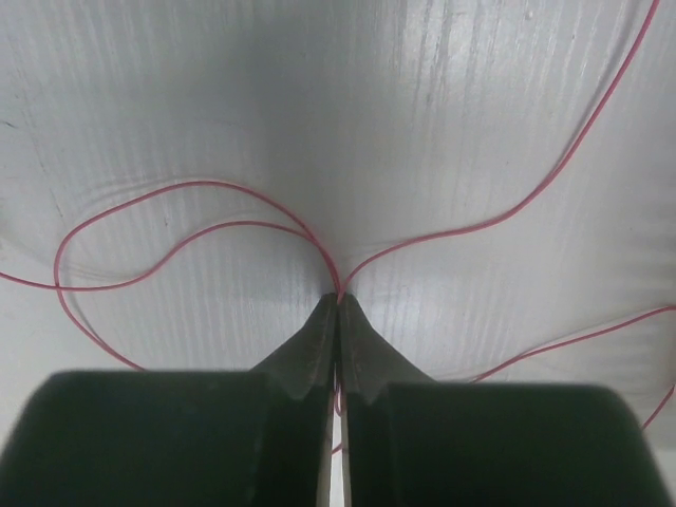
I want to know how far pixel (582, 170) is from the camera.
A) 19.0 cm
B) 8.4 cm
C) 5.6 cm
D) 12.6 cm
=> D
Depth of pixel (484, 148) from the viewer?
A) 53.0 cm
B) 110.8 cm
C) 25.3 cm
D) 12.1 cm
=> D
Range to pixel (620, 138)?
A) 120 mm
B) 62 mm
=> A
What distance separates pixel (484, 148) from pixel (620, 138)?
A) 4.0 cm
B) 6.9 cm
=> A
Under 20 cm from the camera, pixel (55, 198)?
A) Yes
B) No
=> A
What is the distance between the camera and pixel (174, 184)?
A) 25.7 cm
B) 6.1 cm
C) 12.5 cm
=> C
